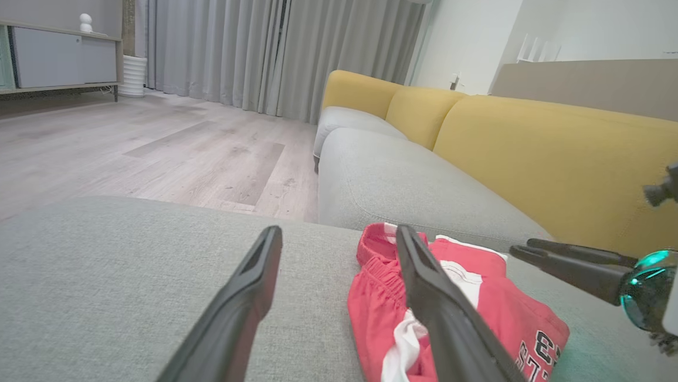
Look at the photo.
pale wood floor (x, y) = <108, 139>
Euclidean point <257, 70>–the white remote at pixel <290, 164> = can't see any white remote
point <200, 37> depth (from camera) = 3.24 m
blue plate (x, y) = not in frame
